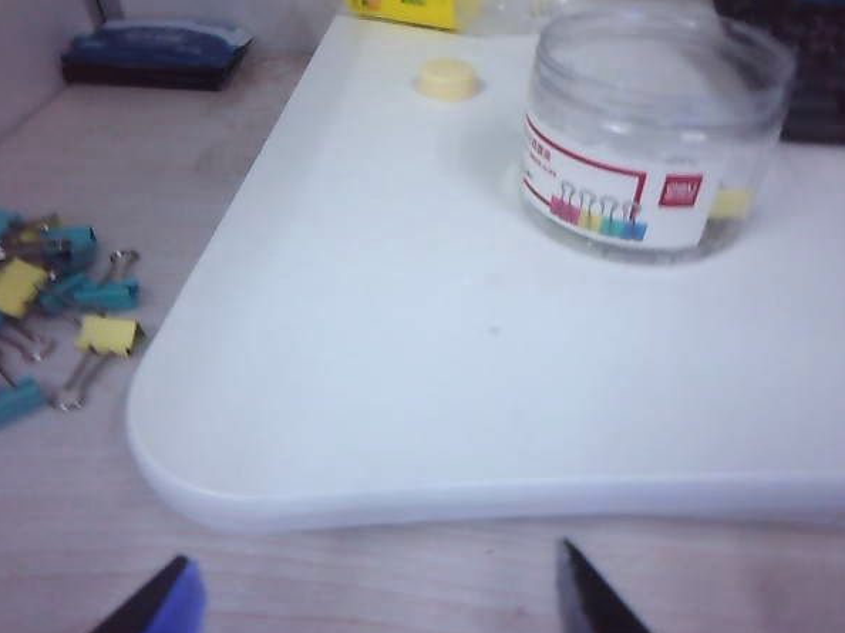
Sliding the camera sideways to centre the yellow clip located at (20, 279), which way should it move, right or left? left
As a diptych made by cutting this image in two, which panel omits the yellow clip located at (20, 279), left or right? right
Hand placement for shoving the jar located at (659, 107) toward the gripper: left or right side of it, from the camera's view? right
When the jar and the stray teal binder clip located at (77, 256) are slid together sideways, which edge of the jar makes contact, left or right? left
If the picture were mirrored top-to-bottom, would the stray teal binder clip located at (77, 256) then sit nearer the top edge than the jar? yes
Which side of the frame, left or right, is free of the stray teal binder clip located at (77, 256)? right
